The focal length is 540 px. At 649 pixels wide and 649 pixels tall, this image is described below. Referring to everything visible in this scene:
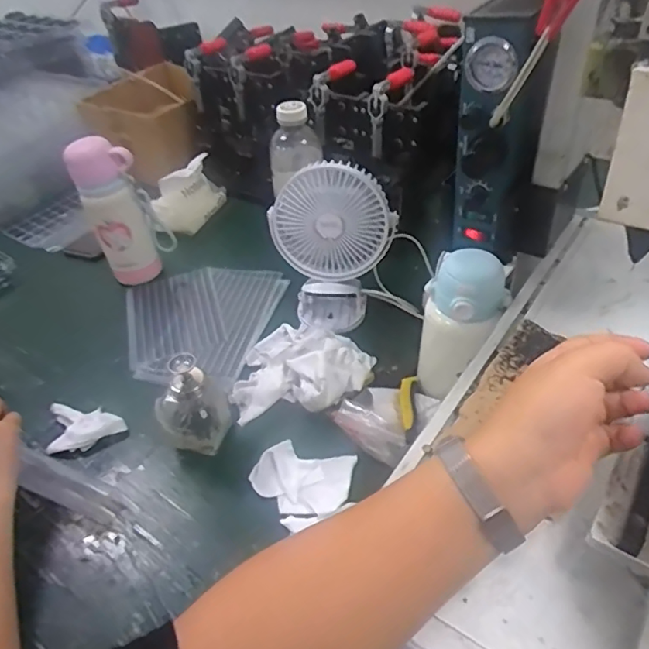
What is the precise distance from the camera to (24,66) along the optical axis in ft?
4.66

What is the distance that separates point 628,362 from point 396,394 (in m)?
0.35

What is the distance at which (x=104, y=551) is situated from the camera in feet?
1.70

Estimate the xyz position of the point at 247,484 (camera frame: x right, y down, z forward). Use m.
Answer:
(-0.080, 0.167, 0.565)

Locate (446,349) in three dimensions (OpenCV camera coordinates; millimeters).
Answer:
(135, 28, 600)

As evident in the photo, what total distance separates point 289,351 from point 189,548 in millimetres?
240

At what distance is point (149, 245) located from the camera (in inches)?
31.80

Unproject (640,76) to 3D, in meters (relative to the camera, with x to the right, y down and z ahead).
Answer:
(0.167, -0.131, 0.286)

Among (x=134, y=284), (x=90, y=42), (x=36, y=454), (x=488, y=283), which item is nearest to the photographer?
(x=488, y=283)

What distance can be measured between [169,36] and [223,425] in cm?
120.4

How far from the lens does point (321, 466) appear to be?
0.57m

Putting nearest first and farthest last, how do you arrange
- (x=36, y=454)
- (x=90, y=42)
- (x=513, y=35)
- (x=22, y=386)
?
(x=513, y=35)
(x=36, y=454)
(x=22, y=386)
(x=90, y=42)

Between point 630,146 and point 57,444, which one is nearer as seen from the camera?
point 630,146

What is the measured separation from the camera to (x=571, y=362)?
0.916ft

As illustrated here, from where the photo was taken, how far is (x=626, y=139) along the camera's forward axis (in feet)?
1.01

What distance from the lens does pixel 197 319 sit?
2.581 feet

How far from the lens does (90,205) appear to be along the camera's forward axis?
30.50 inches

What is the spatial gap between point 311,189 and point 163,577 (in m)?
0.46

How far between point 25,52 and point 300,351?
1.32 m

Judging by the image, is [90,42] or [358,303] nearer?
[358,303]

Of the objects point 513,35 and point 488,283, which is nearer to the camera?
point 513,35

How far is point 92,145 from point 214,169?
0.33 m

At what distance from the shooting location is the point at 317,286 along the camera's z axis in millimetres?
720
